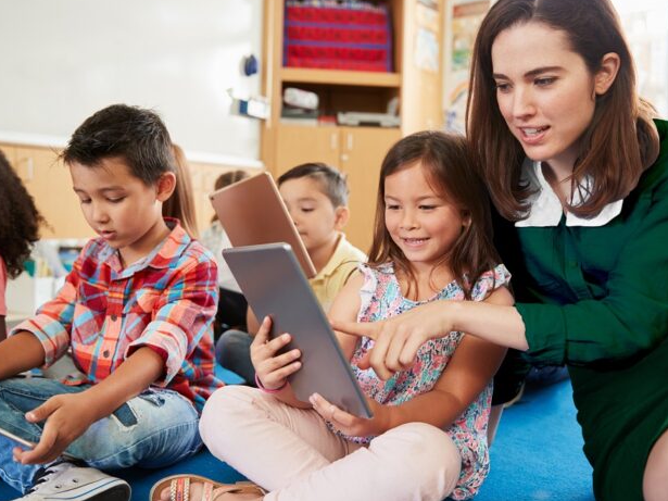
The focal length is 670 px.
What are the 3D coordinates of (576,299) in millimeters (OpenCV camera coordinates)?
(349, 70, 966)

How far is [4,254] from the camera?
1297 millimetres

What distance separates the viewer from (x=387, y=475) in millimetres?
783

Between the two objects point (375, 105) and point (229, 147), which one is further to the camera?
point (375, 105)

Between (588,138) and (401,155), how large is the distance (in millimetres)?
272

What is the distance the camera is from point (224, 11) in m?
2.95

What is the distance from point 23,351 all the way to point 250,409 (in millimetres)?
443

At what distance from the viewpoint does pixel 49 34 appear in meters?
2.17

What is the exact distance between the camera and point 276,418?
0.95m

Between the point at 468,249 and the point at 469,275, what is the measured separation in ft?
0.13

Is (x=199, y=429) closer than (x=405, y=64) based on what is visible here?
Yes

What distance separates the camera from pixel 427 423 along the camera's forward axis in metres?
0.87

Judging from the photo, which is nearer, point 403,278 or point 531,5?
point 531,5

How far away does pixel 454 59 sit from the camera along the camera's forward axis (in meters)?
3.76

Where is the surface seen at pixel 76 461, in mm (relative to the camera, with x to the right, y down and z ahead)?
(-385, 315, 1007)

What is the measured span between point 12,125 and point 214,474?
150 centimetres

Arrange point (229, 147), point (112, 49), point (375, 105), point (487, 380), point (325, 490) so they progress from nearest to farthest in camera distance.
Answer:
point (325, 490)
point (487, 380)
point (112, 49)
point (229, 147)
point (375, 105)

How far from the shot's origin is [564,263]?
95 centimetres

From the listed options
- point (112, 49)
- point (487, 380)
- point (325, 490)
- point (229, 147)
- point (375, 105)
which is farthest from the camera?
point (375, 105)

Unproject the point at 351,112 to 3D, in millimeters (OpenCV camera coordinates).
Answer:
(93, -733, 3558)

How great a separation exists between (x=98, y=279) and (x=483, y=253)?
26.1 inches

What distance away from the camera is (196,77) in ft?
9.21

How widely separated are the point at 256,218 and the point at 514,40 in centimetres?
53
